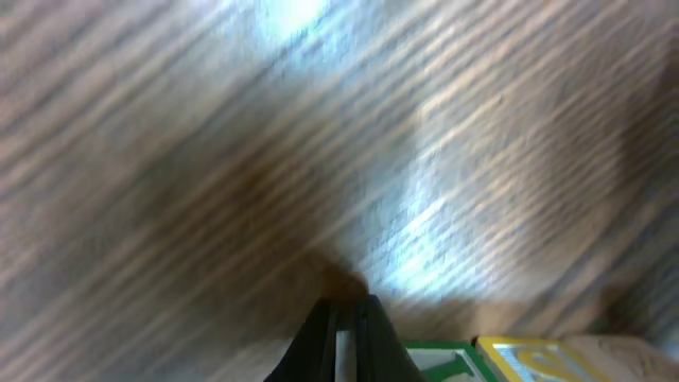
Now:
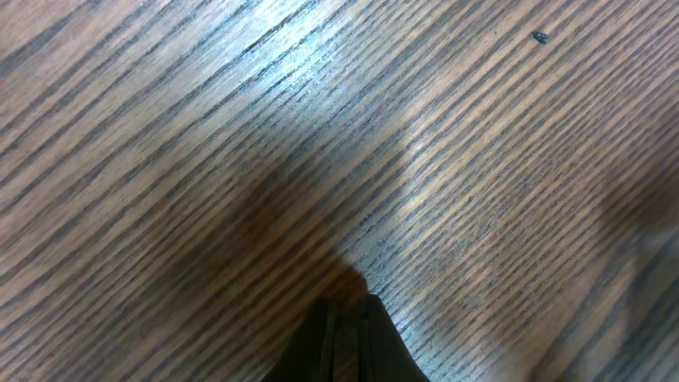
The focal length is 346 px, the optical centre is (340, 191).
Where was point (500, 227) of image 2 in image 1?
[531, 136]
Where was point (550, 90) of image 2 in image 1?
out of view
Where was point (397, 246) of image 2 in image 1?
[417, 147]
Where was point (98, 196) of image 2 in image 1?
[84, 62]
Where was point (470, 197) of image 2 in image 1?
[502, 98]
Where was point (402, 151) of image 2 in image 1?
[431, 36]
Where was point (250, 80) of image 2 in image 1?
out of view
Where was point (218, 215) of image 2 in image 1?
[220, 96]
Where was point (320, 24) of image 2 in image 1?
out of view
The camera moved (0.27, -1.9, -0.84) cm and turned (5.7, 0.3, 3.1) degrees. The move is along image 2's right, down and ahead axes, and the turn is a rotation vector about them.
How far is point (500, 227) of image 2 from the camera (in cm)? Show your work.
Same point in image 1: (531, 136)
Lens distortion: small
With the camera's turn undone = (531, 136) rotated by (-5.7, -0.3, -3.1) degrees = (524, 161)
Parallax in y = 161 - 227 = -66 px
Pixels from centre = 161 - 191 = -30 px
Depth = (focal length * move down - pixels from centre * move ahead) / parallax = (346 * (-1.9) - (-30) * (-0.84)) / (-66) = (-657.4 - 25.2) / (-66) = -682.6 / (-66) = 10.3 cm
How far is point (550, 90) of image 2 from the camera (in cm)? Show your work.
Same point in image 1: out of view, so can't triangulate
Estimated depth: about 9.8 cm
